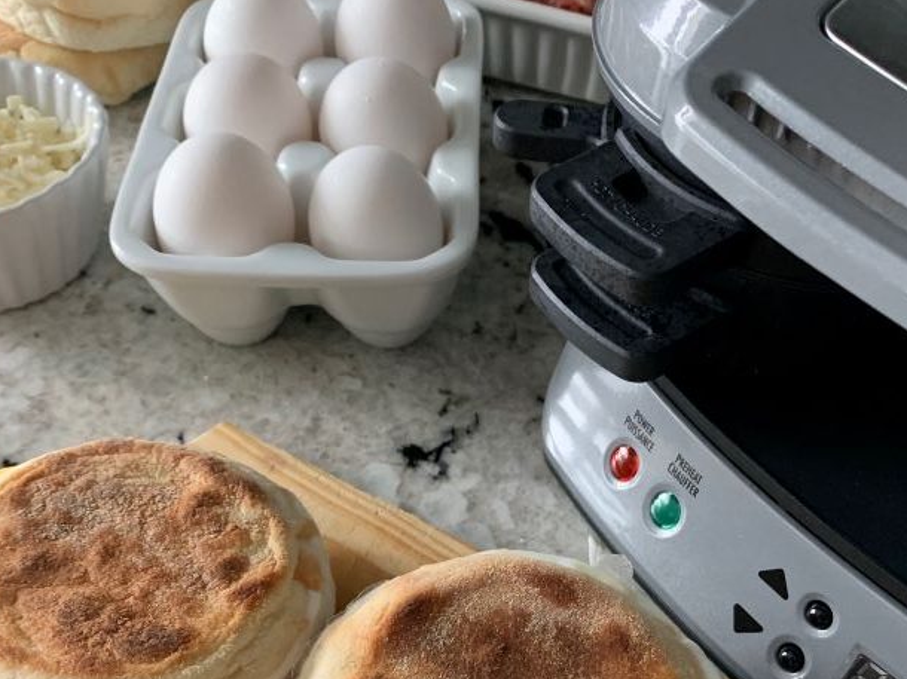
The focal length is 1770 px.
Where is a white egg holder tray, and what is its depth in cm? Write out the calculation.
Position in the image: (296, 262)
Opposite edges: (112, 244), (478, 184)
Size in the image = sqrt((478 - 112)**2 + (244 - 184)**2) = 371 px
Real size ~ 11.7 cm
Depth = focal length * real size / size in the image = 1770 * 11.7 / 371 = 55.8 cm
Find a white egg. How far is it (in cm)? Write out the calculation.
Position in the image: (220, 198)
Opposite edges: (155, 192), (293, 207)
Size in the image = sqrt((293 - 155)**2 + (207 - 192)**2) = 139 px
Real size ~ 4.2 cm
Depth = focal length * real size / size in the image = 1770 * 4.2 / 139 = 53.5 cm
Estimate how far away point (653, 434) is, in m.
0.504
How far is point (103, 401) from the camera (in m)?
0.566
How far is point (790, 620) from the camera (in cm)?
48.5
